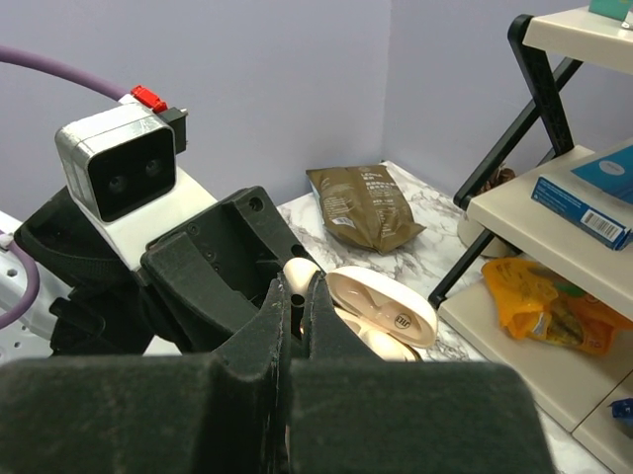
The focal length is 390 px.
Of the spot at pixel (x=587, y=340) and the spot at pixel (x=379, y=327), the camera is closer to the spot at pixel (x=379, y=327).
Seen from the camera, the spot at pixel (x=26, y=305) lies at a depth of 25.8 cm.
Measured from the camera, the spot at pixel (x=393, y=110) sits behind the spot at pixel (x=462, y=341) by 32.8 cm.
